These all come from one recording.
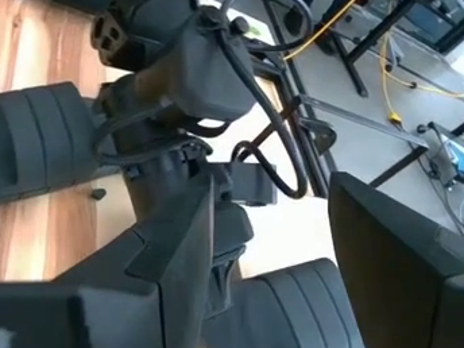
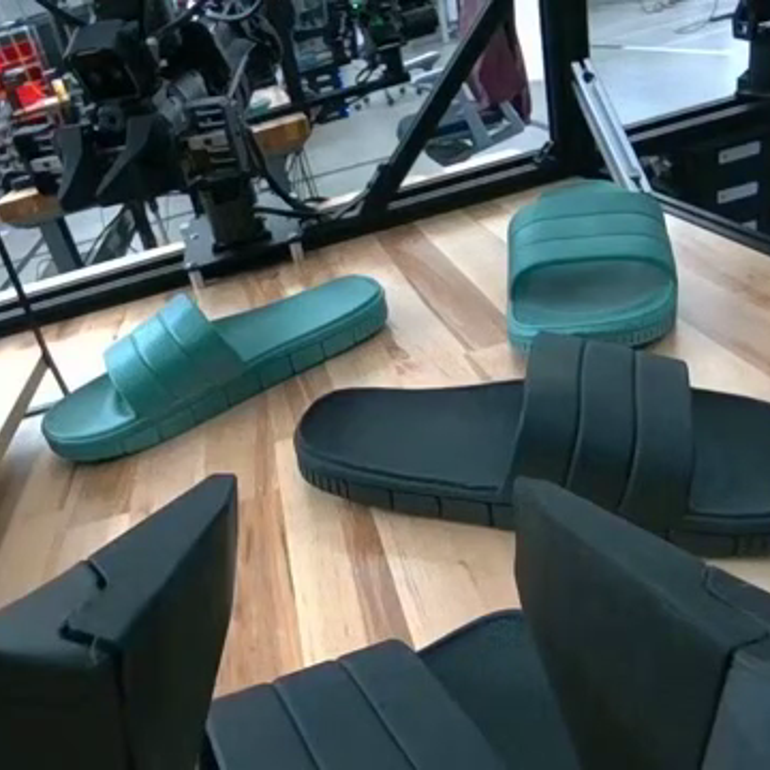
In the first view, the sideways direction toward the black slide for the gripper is left.
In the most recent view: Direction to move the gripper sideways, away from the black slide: left.
